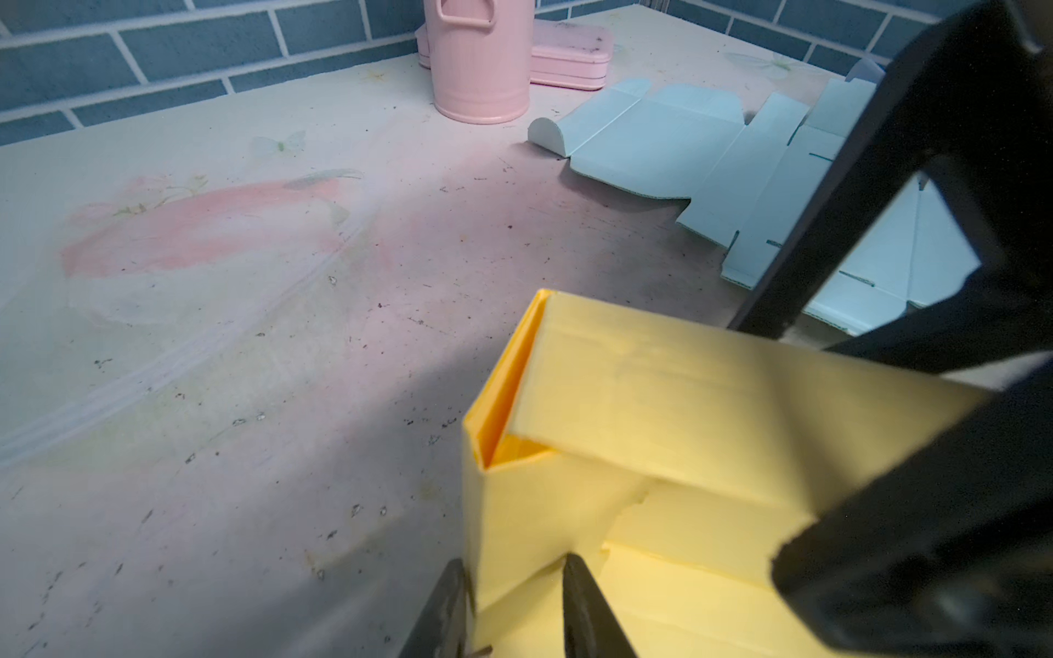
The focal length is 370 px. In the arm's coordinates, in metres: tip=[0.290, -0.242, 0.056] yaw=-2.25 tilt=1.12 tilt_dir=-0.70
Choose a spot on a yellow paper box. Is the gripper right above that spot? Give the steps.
Yellow paper box: pixel (609, 378)
Going straight down, the gripper lands at: (502, 600)
Error right in the picture ≈ 0.017 m
Error up in the picture ≈ 0.022 m
Picture right, in the arm's axes = (cos(yaw), sin(yaw)) = (cos(-2.25), sin(-2.25)) = (-0.628, -0.778)
Picture up, in the arm's axes = (-sin(yaw), cos(yaw)) = (0.778, -0.628)
Move = error right × picture right + error up × picture up = 0.017 × (-0.628, -0.778) + 0.022 × (0.778, -0.628) = (0.006, -0.027) m
Goal = tip + move = (0.290, -0.242) + (0.006, -0.027) = (0.296, -0.269) m
Distance to move = √(0.006² + (-0.027)²) = 0.028 m
Lined up (within 0.02 m)? 0.028 ≥ 0.02, so no
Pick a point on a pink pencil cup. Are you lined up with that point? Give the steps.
Pink pencil cup: pixel (480, 33)
Going straight down, the gripper lands at: (502, 600)
Error right in the picture ≈ -0.022 m
Error up in the picture ≈ 0.344 m
Picture right, in the arm's axes = (cos(yaw), sin(yaw)) = (cos(-2.25), sin(-2.25)) = (-0.628, -0.778)
Picture up, in the arm's axes = (-sin(yaw), cos(yaw)) = (0.778, -0.628)
Move = error right × picture right + error up × picture up = -0.022 × (-0.628, -0.778) + 0.344 × (0.778, -0.628) = (0.281, -0.199) m
Goal = tip + move = (0.290, -0.242) + (0.281, -0.199) = (0.571, -0.441) m
Distance to move = √(0.281² + (-0.199)²) = 0.344 m
Lined up (within 0.02 m)? 0.344 ≥ 0.02, so no
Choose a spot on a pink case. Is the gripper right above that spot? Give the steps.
Pink case: pixel (572, 53)
Going straight down, the gripper lands at: (502, 600)
Error right in the picture ≈ 0.064 m
Error up in the picture ≈ 0.428 m
Picture right, in the arm's axes = (cos(yaw), sin(yaw)) = (cos(-2.25), sin(-2.25)) = (-0.628, -0.778)
Picture up, in the arm's axes = (-sin(yaw), cos(yaw)) = (0.778, -0.628)
Move = error right × picture right + error up × picture up = 0.064 × (-0.628, -0.778) + 0.428 × (0.778, -0.628) = (0.293, -0.319) m
Goal = tip + move = (0.290, -0.242) + (0.293, -0.319) = (0.583, -0.561) m
Distance to move = √(0.293² + (-0.319)²) = 0.433 m
Lined up (within 0.02 m)? 0.433 ≥ 0.02, so no
